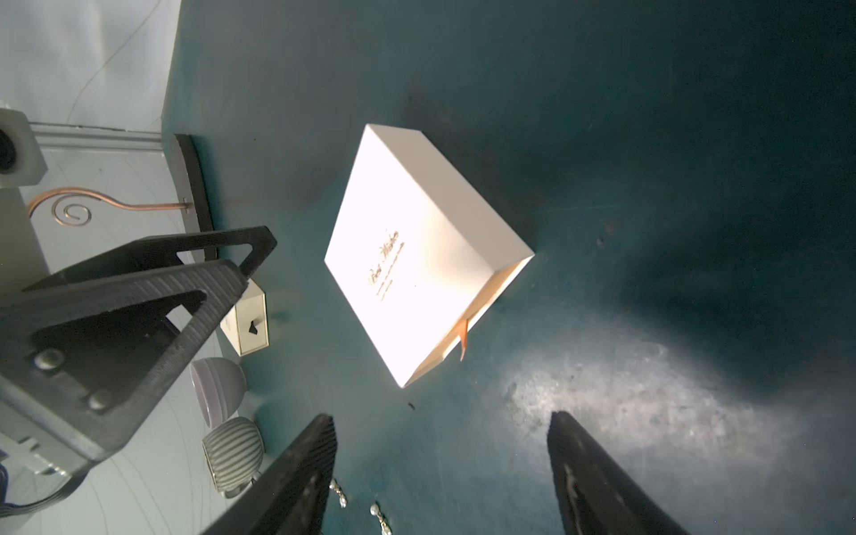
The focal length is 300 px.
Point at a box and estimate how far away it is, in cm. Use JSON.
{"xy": [426, 255], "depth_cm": 13.0}
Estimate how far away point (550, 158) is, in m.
0.13
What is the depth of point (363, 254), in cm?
16.1
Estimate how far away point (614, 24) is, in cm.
10.5
